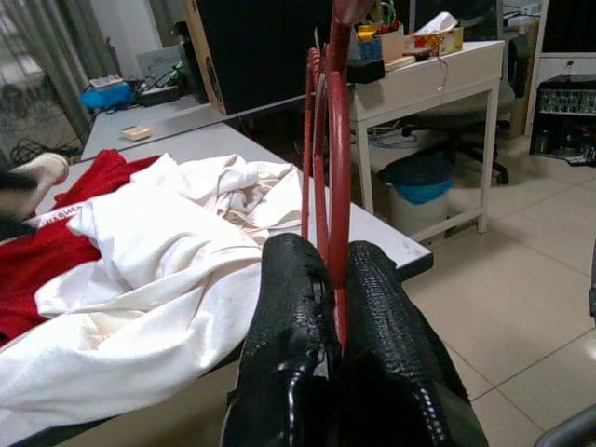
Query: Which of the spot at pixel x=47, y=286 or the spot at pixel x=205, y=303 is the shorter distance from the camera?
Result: spot at pixel x=205, y=303
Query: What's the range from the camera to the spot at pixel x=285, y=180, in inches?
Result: 19.0
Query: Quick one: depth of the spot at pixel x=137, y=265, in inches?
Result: 10.3
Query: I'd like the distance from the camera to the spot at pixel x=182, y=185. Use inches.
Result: 15.5
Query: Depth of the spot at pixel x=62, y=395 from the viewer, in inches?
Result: 9.2
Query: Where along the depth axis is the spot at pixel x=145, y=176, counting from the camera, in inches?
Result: 16.5
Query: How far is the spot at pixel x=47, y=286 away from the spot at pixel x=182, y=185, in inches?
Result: 5.9
